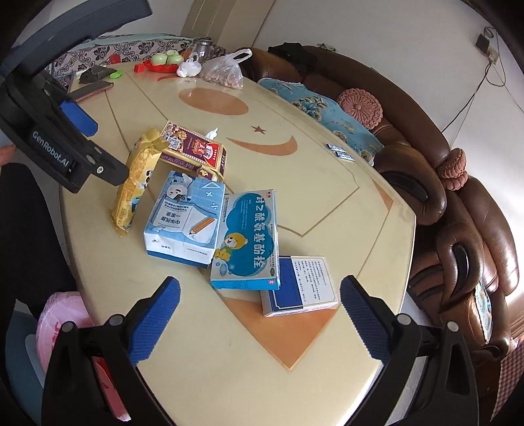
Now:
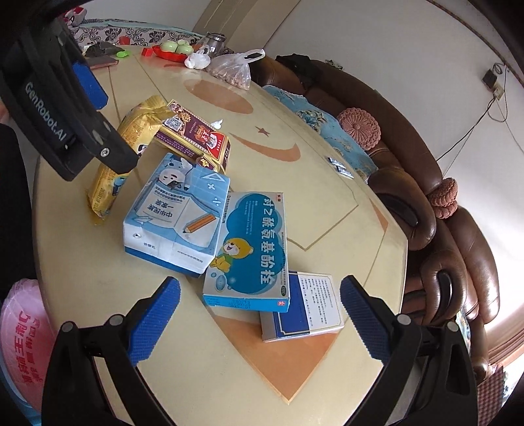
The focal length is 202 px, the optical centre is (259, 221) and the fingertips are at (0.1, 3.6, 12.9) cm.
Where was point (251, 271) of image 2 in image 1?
[246, 258]
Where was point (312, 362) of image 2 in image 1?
[311, 335]
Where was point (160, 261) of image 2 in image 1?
[175, 257]
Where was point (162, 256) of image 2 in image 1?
[176, 254]
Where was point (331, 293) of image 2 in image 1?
[324, 272]
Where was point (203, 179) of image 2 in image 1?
[202, 189]
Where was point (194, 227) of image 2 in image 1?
[198, 229]
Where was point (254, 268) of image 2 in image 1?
[249, 255]
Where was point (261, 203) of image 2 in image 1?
[254, 201]
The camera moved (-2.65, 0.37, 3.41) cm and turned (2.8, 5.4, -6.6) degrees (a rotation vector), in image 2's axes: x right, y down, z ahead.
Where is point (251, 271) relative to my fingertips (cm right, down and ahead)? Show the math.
Match in image 1: (246, 258)
Lens distortion: small
Corrected for the turn = (246, 258) rotated by (-2.8, -5.4, 6.6) degrees = (222, 266)
Disparity in x = 222 - 251 = -29 px
Pixels from centre = 222 - 259 = -37 px
Depth = (focal length · move right - pixels from centre · move ahead) / disparity = (202 · (-2.65) - (-37) · 3.41) / (-29) = (-535.3 - (-126.17)) / (-29) = -409.13 / (-29) = 14.1 cm
Right of the camera = (x - centre x) · depth / focal length = (251 - 259) · 14.1 / 202 = -0.6 cm
Down from the camera = (y - centre y) · depth / focal length = (271 - 221) · 14.1 / 202 = 3.5 cm
Offset = (right, down, depth) - fingertips = (-0.6, 3.5, 14.1) - (0.1, 3.6, 12.9) = (-0.7, -0.1, 1.2) cm
Is that point where the fingertips would close? maybe
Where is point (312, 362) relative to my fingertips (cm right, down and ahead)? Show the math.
Match in image 1: (311, 335)
Lens distortion: too large to triangulate
Estimated depth ≈ 15.1 cm
Right of the camera ≈ 5.1 cm
Down from the camera ≈ 13.3 cm
Offset = (right, down, depth) - fingertips = (5.1, 13.3, 15.1) - (0.1, 3.6, 12.9) = (5.0, 9.7, 2.2) cm
Is that point where the fingertips would close? no
